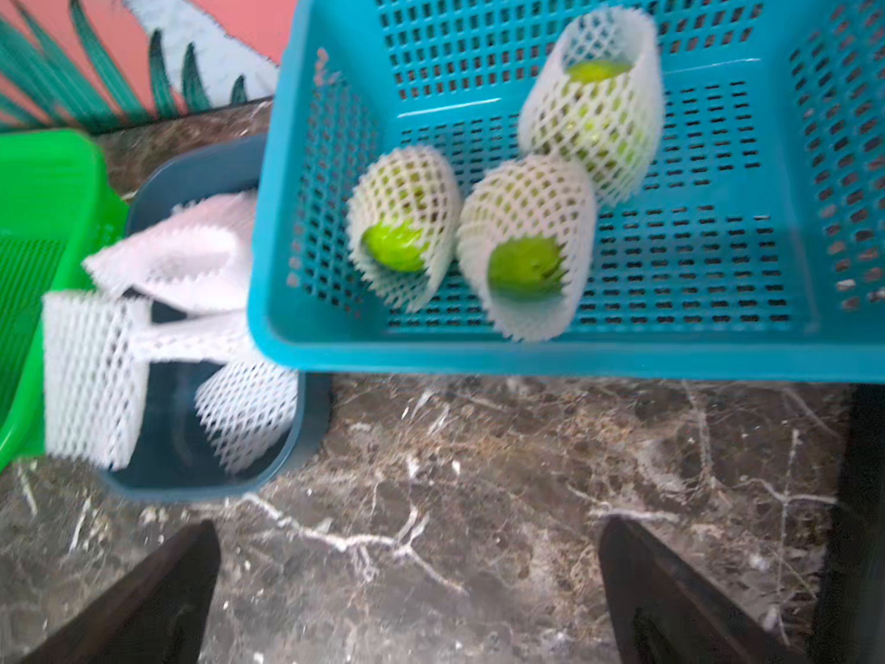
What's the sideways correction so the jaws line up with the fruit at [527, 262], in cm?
right: 6.4 centimeters

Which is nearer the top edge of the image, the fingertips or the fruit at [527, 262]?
the fruit at [527, 262]

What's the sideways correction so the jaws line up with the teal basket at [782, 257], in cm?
right: 23.8 centimeters

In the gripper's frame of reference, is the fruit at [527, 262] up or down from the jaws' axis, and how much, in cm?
up: 2.0 centimeters

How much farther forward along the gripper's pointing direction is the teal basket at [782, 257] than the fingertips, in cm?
about 17.9 centimeters

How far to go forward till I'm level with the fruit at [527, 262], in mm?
about 137 millimeters

